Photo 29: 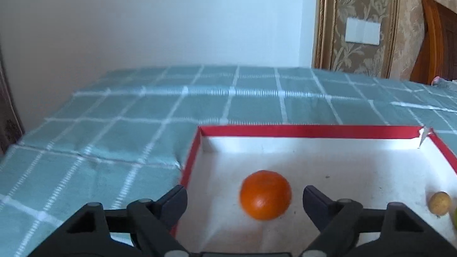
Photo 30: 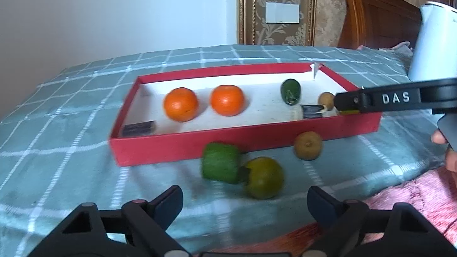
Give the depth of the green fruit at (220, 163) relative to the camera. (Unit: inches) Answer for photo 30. 7.3
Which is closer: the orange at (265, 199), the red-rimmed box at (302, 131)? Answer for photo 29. orange
